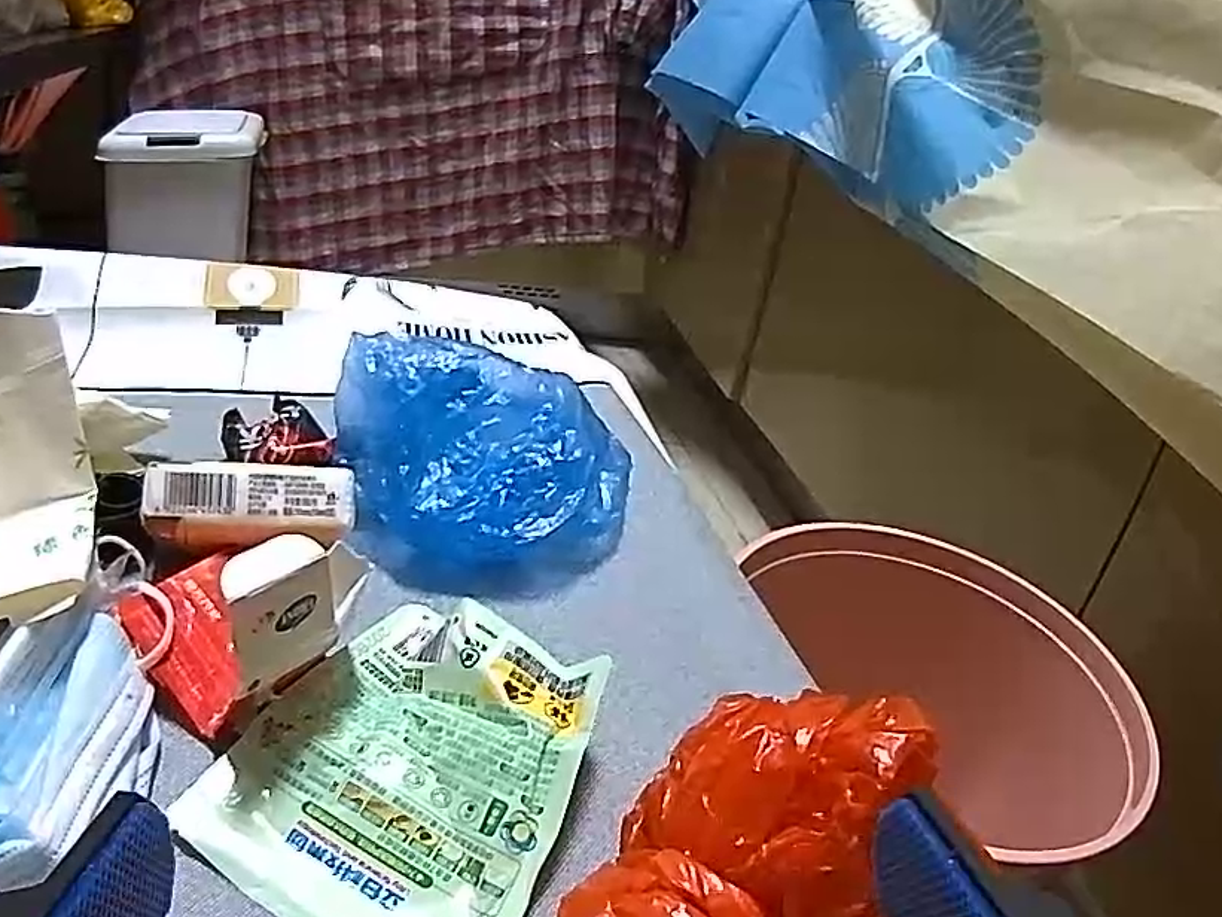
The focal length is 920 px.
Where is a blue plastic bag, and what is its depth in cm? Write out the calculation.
Location: (491, 483)
Opposite edges: (340, 457), (628, 479)
Size in the image = √((628 - 340)² + (479 - 457)²) = 289 px
True size ≈ 11.7 cm
Distance from the camera = focal length × true size / size in the image = 920 × 11.7 / 289 = 37.2 cm
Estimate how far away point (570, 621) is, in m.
0.34
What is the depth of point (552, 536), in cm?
34.6
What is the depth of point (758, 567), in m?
0.48
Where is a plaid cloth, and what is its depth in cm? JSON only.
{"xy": [450, 73], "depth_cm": 115.4}
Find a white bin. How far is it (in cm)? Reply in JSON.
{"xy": [176, 167], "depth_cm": 94.9}
